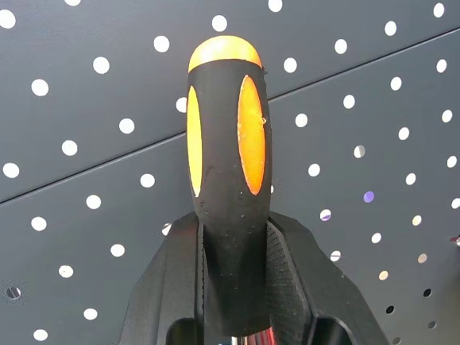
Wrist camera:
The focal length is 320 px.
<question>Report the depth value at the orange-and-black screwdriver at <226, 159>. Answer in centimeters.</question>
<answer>7.9</answer>
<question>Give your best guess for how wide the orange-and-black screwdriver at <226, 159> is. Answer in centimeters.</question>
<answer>2.1</answer>
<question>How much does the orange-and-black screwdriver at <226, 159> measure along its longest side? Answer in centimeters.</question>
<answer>8.2</answer>
